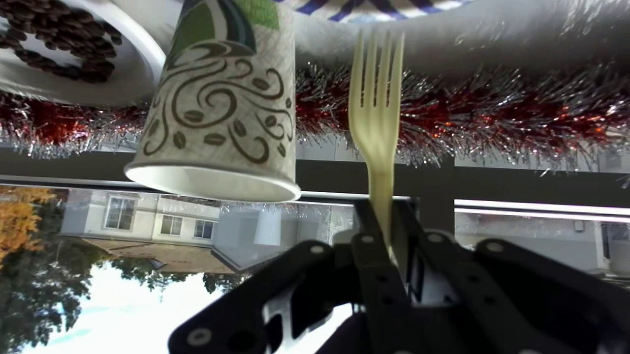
**Question:** How far from the spot at (291, 47) is the pale plastic fork at (376, 118)?
**Answer:** 65 mm

**Question:** Please report the distance between the lens and the spot at (2, 162).
**Answer:** 565 mm

**Question:** Which is the more faraway one, the spot at (200, 127) or the spot at (351, 29)?
**Answer:** the spot at (351, 29)

**Question:** Estimate the camera's range to the pale plastic fork at (376, 118).
**Answer:** 170 mm

